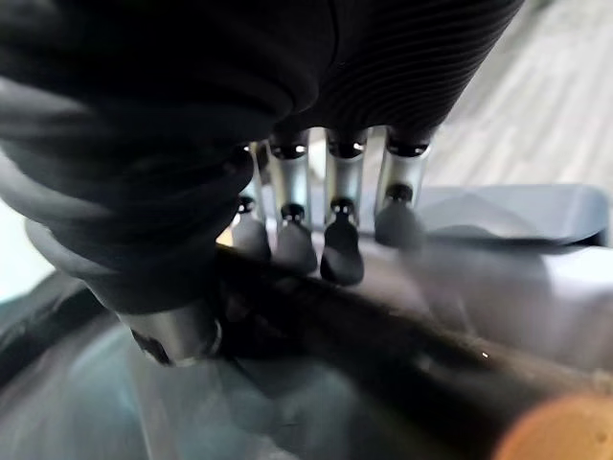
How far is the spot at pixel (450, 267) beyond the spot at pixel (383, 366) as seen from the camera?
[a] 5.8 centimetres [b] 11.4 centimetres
a

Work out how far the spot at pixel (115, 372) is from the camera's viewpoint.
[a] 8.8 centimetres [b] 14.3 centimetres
b

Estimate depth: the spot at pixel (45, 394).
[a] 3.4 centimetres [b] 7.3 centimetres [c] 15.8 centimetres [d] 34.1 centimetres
c

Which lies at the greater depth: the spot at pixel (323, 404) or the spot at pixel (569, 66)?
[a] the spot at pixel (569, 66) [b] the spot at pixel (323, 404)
a

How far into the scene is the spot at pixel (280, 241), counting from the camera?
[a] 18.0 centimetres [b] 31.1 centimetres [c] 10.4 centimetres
c

